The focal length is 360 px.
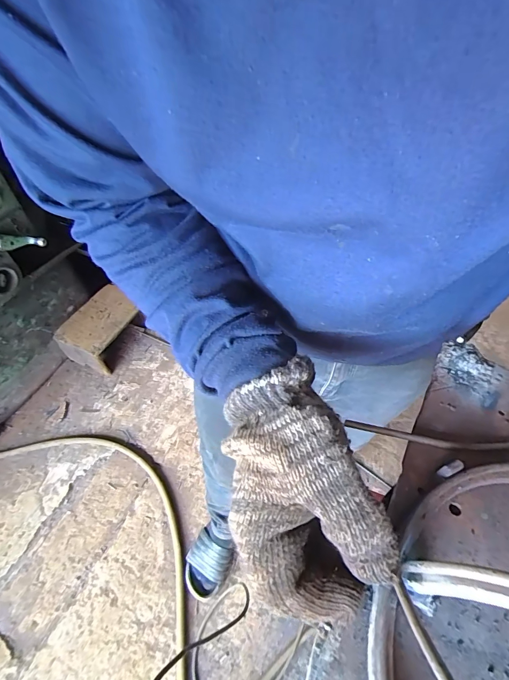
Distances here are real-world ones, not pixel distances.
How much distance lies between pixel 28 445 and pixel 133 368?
0.39m

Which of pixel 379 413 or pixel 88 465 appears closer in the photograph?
pixel 379 413

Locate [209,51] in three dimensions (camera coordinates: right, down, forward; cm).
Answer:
(-1.9, -12.4, 15.7)

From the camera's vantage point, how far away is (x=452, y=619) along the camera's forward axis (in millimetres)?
192

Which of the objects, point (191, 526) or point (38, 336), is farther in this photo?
point (38, 336)

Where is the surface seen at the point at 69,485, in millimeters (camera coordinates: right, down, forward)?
(-536, 422, 1051)

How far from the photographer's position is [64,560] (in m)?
0.94

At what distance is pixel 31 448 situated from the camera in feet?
3.63

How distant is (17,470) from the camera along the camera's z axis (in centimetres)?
108.6

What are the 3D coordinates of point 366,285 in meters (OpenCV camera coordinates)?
(0.067, -0.033, 0.218)

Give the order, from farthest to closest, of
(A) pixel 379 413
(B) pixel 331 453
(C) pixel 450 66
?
(A) pixel 379 413 > (B) pixel 331 453 > (C) pixel 450 66

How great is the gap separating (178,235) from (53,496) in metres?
1.06

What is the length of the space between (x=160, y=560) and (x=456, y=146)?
3.540 feet

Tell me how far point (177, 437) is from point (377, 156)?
108.8 centimetres

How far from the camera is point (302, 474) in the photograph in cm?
19.1

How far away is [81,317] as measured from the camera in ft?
4.11

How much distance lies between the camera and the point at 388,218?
17.2 centimetres

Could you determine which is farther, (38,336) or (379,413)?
(38,336)

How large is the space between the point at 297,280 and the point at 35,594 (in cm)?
110.4

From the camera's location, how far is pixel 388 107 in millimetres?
152

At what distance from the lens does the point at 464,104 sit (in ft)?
0.44

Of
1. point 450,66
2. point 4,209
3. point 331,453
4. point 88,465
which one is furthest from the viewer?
point 88,465
